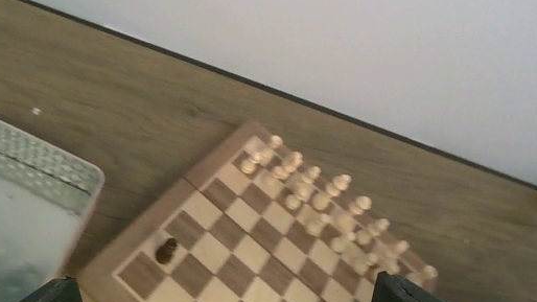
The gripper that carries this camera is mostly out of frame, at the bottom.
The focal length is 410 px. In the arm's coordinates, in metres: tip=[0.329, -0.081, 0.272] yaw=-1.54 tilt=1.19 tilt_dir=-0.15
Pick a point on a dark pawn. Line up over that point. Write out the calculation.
Dark pawn: at (164, 253)
Where the gripper would land: below the picture
Error right in the picture: about 0.040 m
Error up in the picture: about 0.125 m
Picture right, in the arm's axes = (cos(yaw), sin(yaw)) = (cos(-1.54), sin(-1.54)) = (0.031, -1.000)
Picture up, in the arm's axes = (-sin(yaw), cos(yaw)) = (1.000, 0.031)
Move = error right * picture right + error up * picture up = 0.040 * (0.031, -1.000) + 0.125 * (1.000, 0.031) = (0.126, -0.036) m
Target = tip + move = (0.329, -0.081) + (0.126, -0.036) = (0.455, -0.117) m
Distance to move = sqrt(0.126^2 + (-0.036)^2) = 0.131 m
Lined up before the move (within 0.02 m)? 0.131 >= 0.02, so no
